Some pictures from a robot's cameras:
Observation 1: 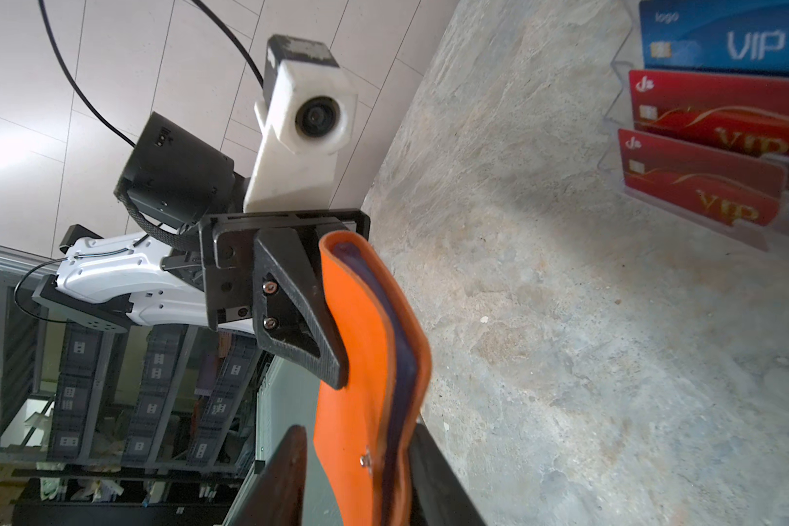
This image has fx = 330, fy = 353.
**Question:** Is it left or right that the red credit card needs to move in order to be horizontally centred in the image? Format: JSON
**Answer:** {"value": "left"}

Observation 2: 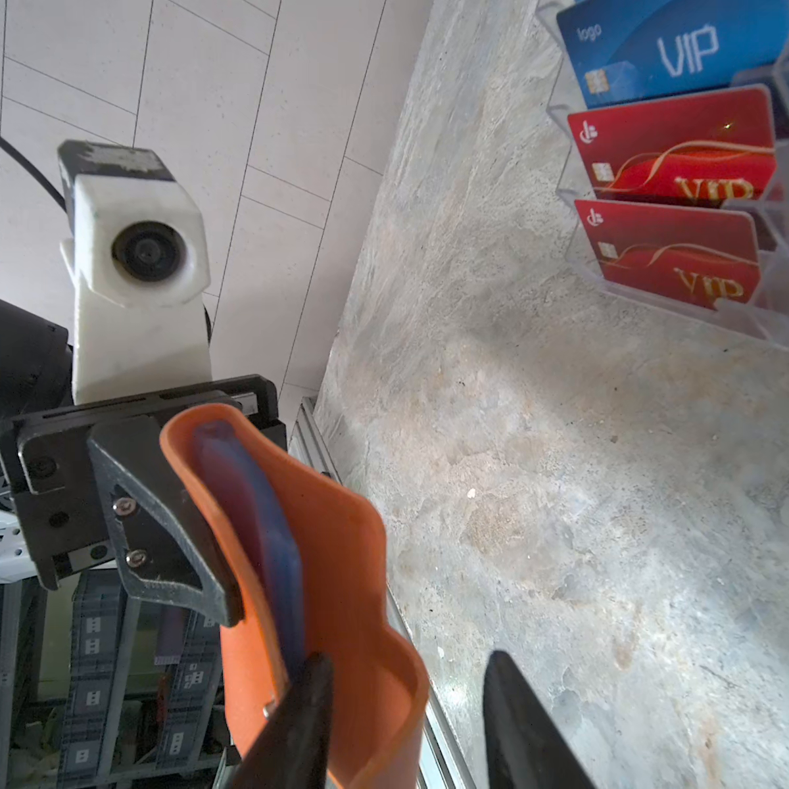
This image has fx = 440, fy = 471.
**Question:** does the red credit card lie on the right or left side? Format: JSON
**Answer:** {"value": "right"}

